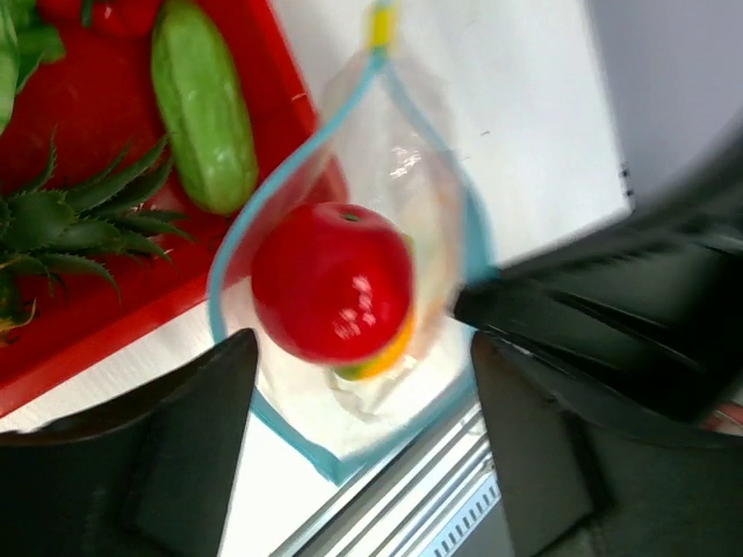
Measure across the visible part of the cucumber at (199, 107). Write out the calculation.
Real span ≈ 4.7 cm
Endpoints: (161, 118), (242, 95)
Apparent span = √((242 - 161)² + (118 - 95)²) = 84 px
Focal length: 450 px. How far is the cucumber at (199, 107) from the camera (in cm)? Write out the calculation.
Distance = focal length × real span / apparent span = 450 × 4.7 / 84 = 25.2 cm
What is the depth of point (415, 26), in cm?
38.2
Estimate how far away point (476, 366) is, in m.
0.146
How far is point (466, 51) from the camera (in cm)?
41.6
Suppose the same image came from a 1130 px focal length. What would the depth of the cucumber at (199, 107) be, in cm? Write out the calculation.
Distance = focal length × real span / apparent span = 1130 × 4.7 / 84 = 63.2 cm
